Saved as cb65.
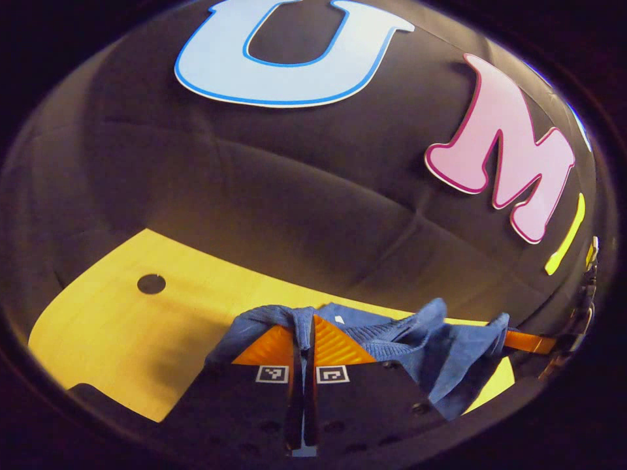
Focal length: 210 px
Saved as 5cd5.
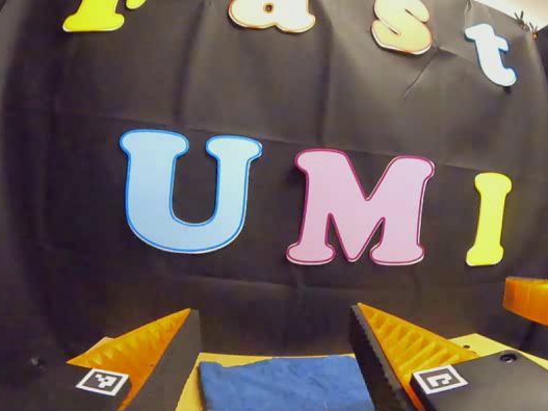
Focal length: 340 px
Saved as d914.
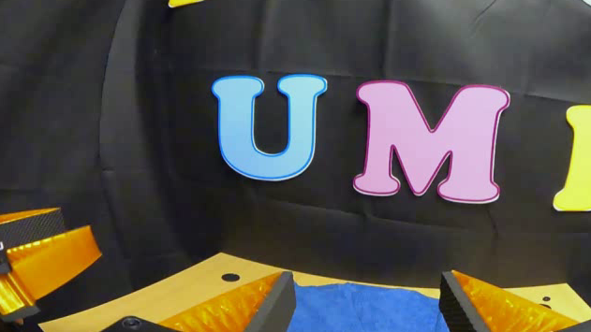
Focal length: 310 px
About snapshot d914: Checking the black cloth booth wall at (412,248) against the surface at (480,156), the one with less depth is the surface at (480,156).
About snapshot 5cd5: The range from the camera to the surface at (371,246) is 794mm.
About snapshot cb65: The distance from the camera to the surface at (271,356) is 86mm.
